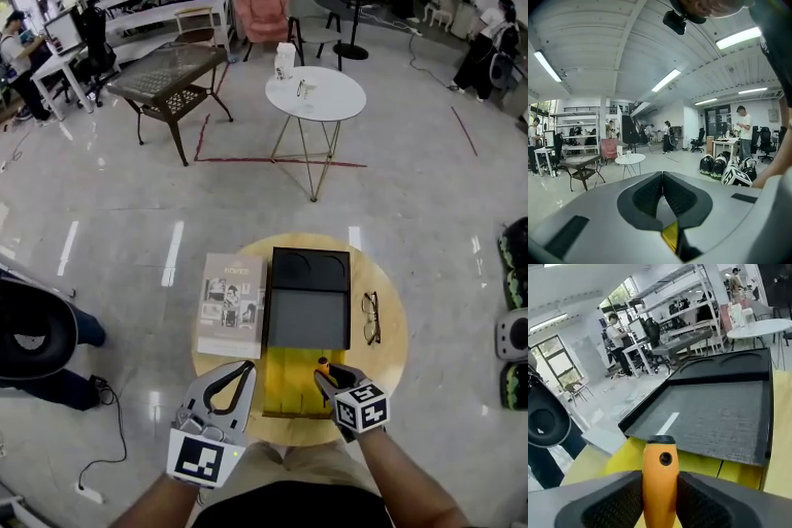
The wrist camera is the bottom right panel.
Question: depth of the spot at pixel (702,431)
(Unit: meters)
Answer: The depth is 0.164 m.

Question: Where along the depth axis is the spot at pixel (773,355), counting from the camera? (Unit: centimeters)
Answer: 184.1 cm or so.

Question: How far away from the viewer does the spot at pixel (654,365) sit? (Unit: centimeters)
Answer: Around 348.8 cm.

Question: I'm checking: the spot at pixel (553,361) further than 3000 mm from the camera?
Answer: yes

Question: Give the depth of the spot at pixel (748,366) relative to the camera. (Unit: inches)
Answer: I'd estimate 8.3 in.

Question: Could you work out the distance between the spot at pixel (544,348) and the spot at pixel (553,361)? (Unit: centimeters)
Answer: About 67.9 cm apart.

